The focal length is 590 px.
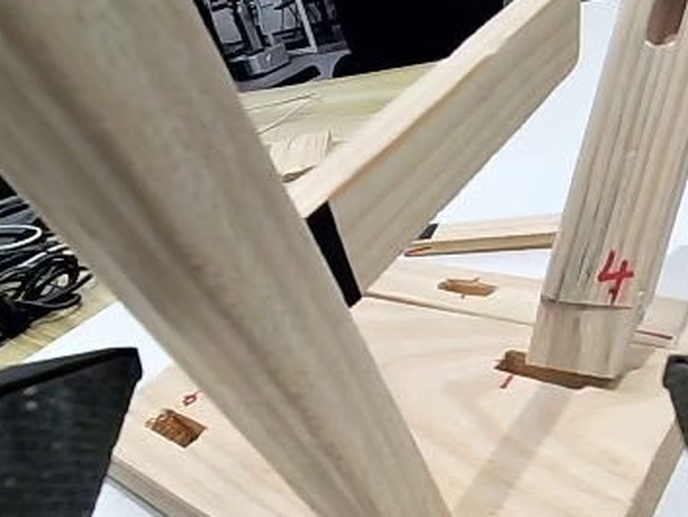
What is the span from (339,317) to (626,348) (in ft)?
0.482

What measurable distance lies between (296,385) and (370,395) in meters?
0.018

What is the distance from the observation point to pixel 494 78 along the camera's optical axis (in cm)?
13.2

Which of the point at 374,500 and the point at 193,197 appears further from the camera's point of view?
the point at 374,500

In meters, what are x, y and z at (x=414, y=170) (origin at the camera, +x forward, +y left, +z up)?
(0.117, -0.014, 0.017)

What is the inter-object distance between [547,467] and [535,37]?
120 millimetres

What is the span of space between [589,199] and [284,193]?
15.8 centimetres

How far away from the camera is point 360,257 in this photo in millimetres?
108

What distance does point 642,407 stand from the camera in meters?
0.174

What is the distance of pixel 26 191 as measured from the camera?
7.2 centimetres

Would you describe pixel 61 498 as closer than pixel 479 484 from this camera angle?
Yes

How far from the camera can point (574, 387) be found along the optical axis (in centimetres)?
20.3

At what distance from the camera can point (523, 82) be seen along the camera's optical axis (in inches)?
5.48

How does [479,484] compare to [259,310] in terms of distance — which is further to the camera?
[479,484]

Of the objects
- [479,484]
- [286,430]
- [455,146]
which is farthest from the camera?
[479,484]

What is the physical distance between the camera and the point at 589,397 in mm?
192

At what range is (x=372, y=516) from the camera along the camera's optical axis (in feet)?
0.357

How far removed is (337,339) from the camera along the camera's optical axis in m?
0.088

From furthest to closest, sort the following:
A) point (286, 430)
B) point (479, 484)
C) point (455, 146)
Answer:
1. point (479, 484)
2. point (455, 146)
3. point (286, 430)

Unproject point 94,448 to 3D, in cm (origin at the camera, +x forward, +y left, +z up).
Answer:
(8.3, 3.5, -2.7)

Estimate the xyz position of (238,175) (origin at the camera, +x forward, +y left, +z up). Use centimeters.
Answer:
(7.0, 1.2, 0.9)

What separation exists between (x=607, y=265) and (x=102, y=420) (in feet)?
0.563
